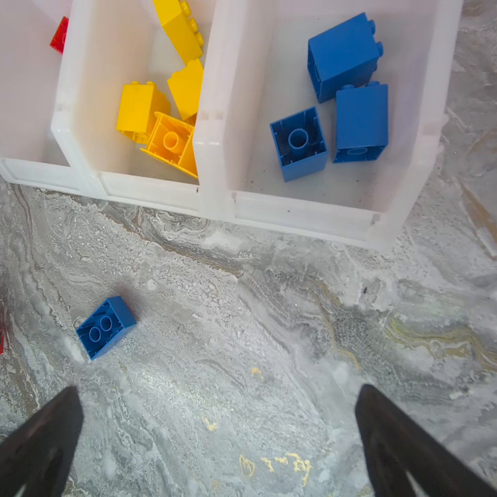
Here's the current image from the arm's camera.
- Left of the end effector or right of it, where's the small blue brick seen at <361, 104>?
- Right, no doubt.
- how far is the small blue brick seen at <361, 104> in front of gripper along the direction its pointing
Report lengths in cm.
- 14.3 cm from the fingertips.
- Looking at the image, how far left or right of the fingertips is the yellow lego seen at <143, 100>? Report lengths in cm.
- Roughly 5.9 cm to the left for the yellow lego seen at <143, 100>.
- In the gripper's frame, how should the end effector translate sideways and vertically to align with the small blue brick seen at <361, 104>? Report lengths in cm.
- To center the small blue brick seen at <361, 104> on the tool axis, the gripper moves 9.9 cm to the right and 8.1 cm up.
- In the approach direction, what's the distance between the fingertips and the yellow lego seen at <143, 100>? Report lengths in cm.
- Something like 20.4 cm.
